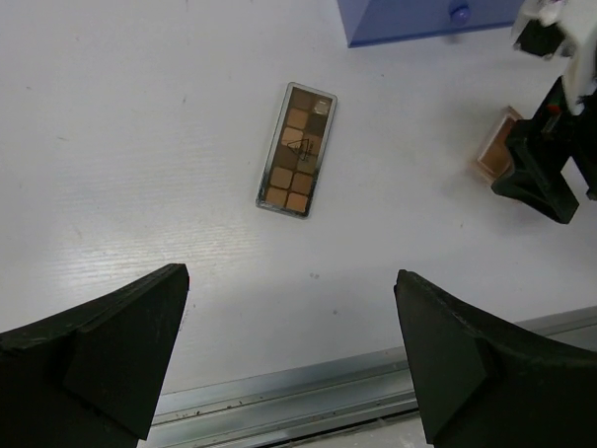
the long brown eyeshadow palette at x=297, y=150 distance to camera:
38 cm.
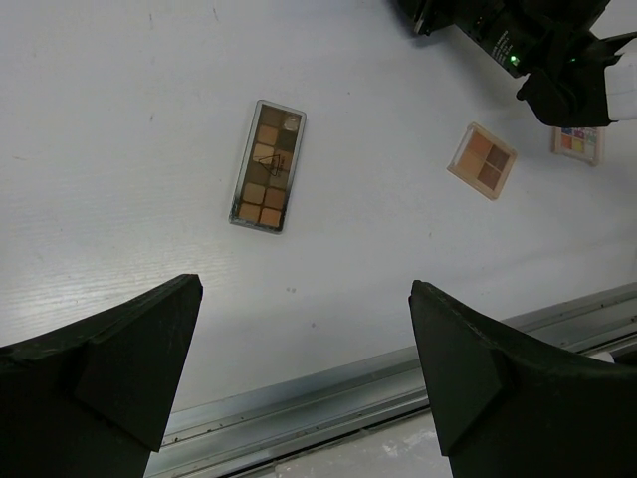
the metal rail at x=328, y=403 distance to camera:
37 cm.
